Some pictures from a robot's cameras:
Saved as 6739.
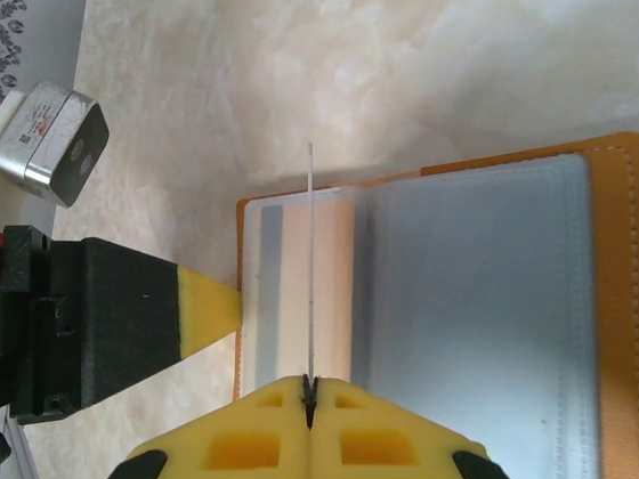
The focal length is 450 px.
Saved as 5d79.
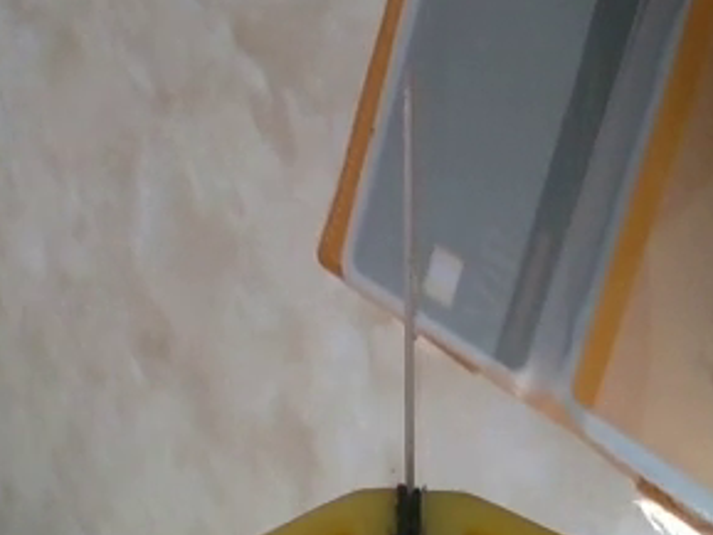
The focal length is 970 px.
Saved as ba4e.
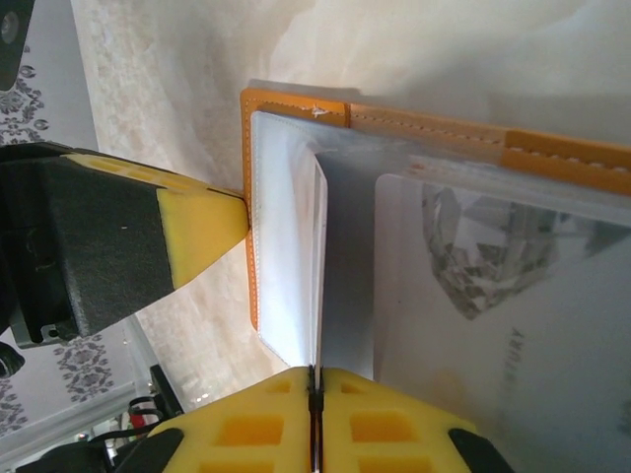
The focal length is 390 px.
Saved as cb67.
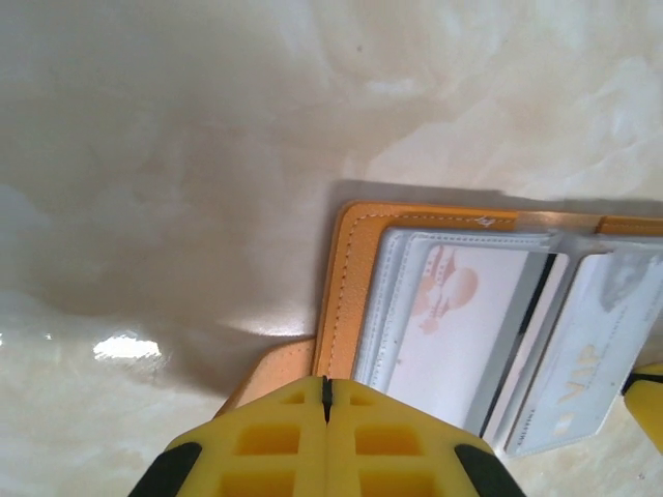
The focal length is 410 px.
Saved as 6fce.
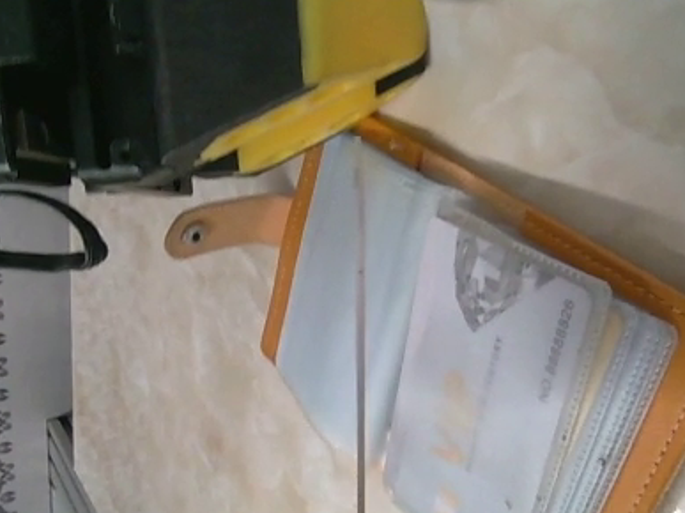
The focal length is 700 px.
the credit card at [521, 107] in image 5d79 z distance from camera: 188 mm
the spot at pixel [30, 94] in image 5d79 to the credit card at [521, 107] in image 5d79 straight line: 277 mm
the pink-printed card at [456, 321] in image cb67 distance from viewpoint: 121 mm
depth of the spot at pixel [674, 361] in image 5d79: 169 mm
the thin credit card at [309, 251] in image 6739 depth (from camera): 158 mm
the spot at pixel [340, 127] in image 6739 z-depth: 175 mm
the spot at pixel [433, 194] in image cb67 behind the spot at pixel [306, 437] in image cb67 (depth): 49 mm
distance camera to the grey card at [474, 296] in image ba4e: 73 mm
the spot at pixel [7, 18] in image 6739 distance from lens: 477 mm
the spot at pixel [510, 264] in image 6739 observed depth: 114 mm
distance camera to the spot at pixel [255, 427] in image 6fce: 310 mm
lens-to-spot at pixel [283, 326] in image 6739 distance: 170 mm
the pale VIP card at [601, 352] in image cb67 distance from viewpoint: 153 mm
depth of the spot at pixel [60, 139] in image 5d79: 385 mm
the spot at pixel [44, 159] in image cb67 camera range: 76 mm
